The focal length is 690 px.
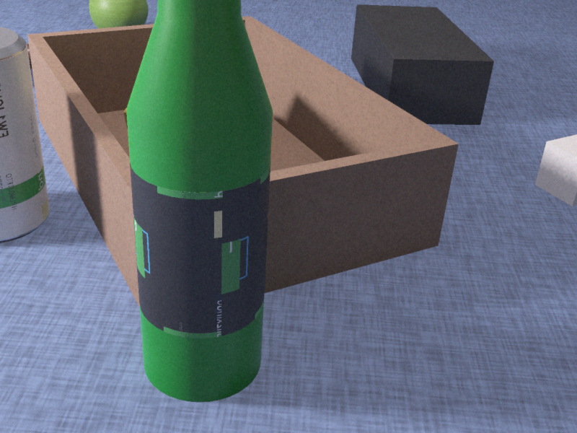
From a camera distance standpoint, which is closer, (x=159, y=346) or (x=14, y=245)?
(x=159, y=346)

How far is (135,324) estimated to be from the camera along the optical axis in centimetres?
37.8

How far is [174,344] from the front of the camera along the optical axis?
1.036ft

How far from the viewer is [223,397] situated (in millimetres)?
335

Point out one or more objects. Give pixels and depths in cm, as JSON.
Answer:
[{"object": "box", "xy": [421, 63], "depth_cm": 61.1}]

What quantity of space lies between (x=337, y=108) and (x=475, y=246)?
0.481 ft

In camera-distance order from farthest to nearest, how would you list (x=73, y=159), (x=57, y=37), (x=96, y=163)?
(x=57, y=37), (x=73, y=159), (x=96, y=163)

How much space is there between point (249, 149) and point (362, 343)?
5.89 inches

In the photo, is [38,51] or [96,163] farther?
[38,51]

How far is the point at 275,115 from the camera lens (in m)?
0.62

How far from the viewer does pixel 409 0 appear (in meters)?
1.06

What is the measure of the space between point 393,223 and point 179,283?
17.7cm

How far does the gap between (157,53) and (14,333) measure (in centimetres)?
18.9

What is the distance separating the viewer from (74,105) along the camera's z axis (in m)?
0.44

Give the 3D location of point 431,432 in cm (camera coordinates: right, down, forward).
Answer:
(6.7, 10.1, 32.4)

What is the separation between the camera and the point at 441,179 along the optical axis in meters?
0.43

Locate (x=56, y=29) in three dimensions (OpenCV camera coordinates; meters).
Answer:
(-0.278, -0.224, 0.830)

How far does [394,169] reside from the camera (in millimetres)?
410
